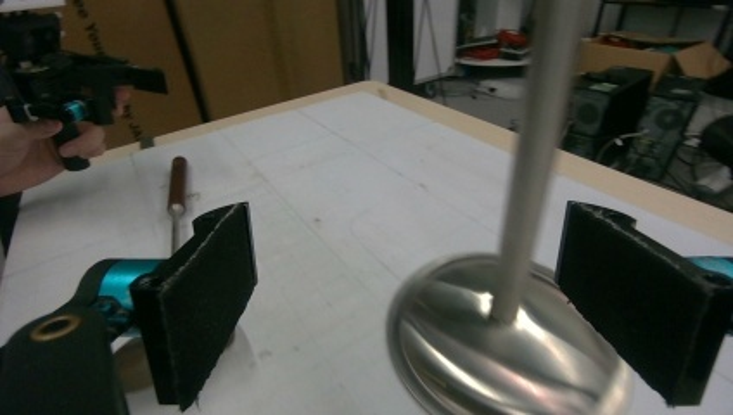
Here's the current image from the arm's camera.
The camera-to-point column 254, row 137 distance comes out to 54 cm.
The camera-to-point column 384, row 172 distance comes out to 43 cm.
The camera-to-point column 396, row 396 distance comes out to 22 cm.
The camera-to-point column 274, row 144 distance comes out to 52 cm.
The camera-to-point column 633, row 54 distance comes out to 214 cm.
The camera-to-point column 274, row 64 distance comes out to 180 cm.
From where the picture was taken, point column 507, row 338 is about 23 cm away.
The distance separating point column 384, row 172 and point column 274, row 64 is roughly 158 cm.
